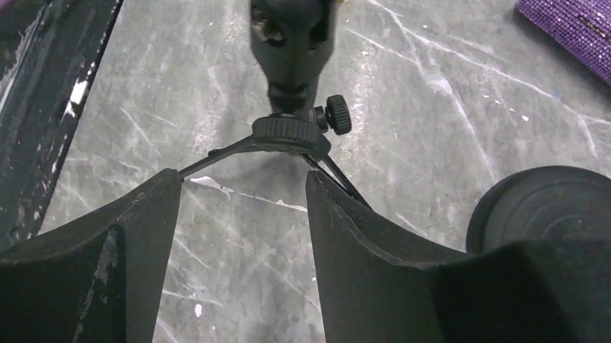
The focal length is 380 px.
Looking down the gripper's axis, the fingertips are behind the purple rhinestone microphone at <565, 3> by 14.1 centimetres.
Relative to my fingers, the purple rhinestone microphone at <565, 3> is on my right.
